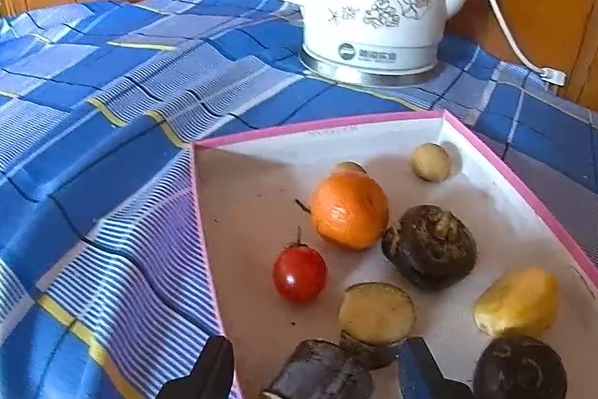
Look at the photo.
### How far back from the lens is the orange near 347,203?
around 19.0 centimetres

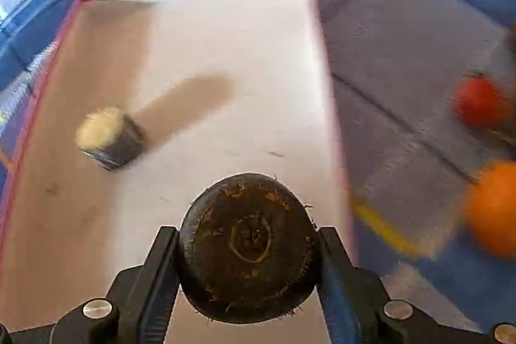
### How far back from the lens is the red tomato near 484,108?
around 15.6 centimetres

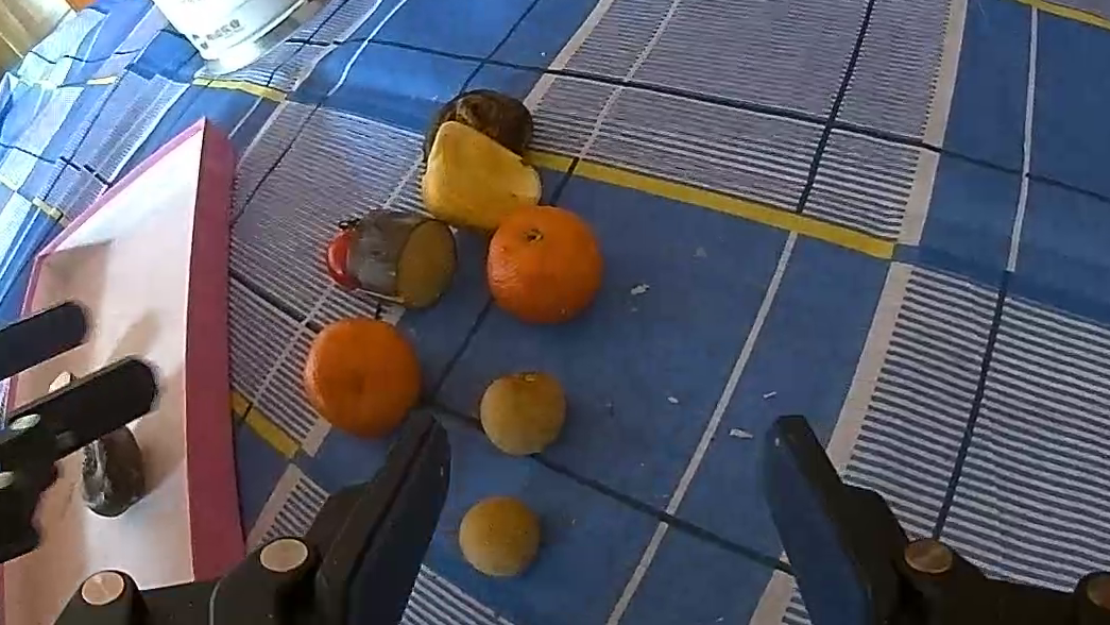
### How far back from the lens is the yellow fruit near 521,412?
around 19.1 centimetres

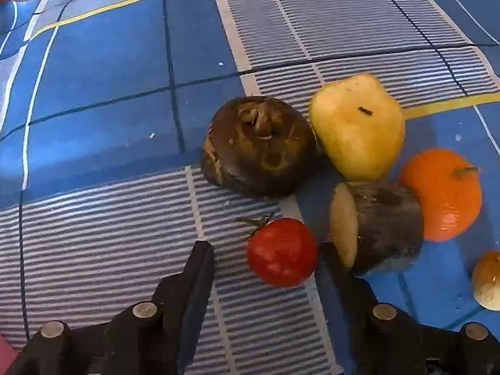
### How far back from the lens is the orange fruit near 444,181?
around 10.7 centimetres

